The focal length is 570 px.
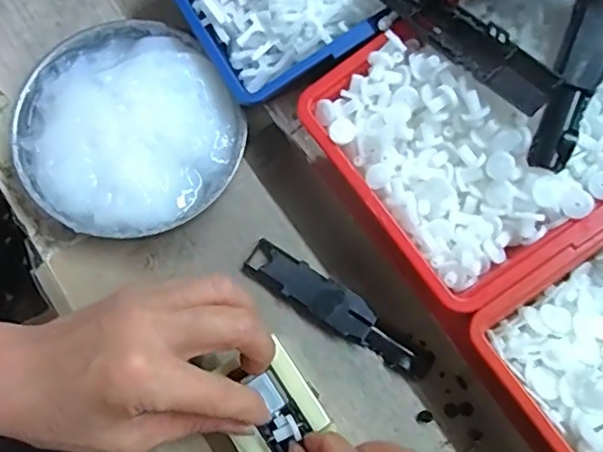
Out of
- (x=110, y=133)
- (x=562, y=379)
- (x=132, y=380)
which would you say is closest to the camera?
(x=132, y=380)

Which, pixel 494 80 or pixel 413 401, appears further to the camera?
pixel 413 401

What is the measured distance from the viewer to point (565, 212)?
0.955ft

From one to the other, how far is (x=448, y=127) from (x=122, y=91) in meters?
0.183

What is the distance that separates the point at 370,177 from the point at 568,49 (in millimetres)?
110

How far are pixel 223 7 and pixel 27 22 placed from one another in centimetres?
14.7

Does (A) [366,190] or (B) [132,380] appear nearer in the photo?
(B) [132,380]

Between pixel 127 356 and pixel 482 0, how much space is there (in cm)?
25.8

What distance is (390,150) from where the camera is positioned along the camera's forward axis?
30.9 cm

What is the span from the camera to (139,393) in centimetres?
22.7

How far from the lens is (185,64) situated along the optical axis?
34.0 centimetres

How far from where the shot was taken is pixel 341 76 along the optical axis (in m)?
0.314

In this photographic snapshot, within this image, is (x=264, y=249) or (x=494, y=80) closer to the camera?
(x=494, y=80)

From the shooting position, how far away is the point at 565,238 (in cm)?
28.9

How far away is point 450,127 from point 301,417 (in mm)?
169

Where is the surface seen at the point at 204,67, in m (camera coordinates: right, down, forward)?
(-0.059, -0.095, 0.344)

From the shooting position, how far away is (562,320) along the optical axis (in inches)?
11.64

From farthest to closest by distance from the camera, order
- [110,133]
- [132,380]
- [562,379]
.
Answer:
[110,133], [562,379], [132,380]

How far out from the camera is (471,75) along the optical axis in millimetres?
294

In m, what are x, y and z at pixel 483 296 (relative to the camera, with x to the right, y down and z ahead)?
(0.089, 0.035, 0.285)

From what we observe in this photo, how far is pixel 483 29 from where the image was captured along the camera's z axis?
294 mm

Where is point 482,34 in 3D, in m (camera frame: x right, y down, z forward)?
(0.090, -0.095, 0.294)

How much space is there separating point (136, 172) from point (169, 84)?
0.055 meters
